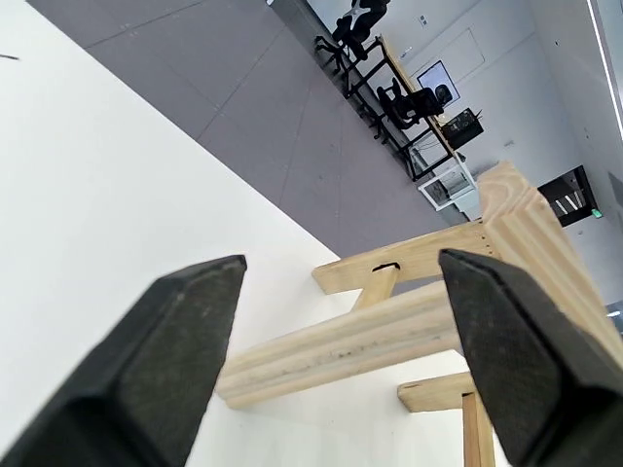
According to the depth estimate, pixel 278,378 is 217 millimeters from the camera.
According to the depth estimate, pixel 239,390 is 229 millimeters from the camera.
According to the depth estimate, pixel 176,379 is 62 millimeters from the camera.
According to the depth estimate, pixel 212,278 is 77 millimeters from the camera.
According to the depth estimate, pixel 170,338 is 60 millimeters from the camera.
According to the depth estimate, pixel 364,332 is 193 millimeters from the camera.
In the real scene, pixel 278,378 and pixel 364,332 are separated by 77 millimeters, point to point.
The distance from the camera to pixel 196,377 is 69 millimeters.
